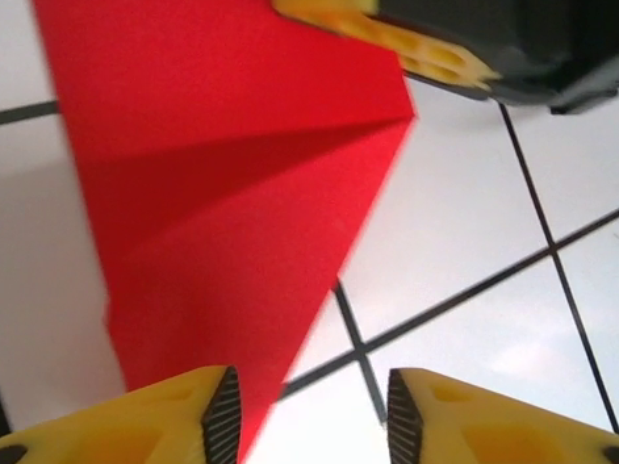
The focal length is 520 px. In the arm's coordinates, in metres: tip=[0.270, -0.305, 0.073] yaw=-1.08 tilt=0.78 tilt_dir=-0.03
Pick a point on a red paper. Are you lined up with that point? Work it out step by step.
Red paper: at (237, 132)
Spot straight below the gripper: (217, 359)
Gap right in the image ~ 0.001 m
Gap up in the image ~ 0.065 m
Image right, in the arm's axes = (cos(yaw), sin(yaw)) = (cos(-1.08), sin(-1.08)) = (0.471, -0.882)
Image up, in the arm's axes = (-sin(yaw), cos(yaw)) = (0.882, 0.471)
Move = gap right * image right + gap up * image up = 0.001 * (0.471, -0.882) + 0.065 * (0.882, 0.471) = (0.058, 0.030) m
Goal = tip + move = (0.270, -0.305) + (0.058, 0.030) = (0.328, -0.275) m
Distance to move = sqrt(0.058**2 + 0.030**2) = 0.065 m
Lined up (within 0.02 m)? 0.065 >= 0.02, so no
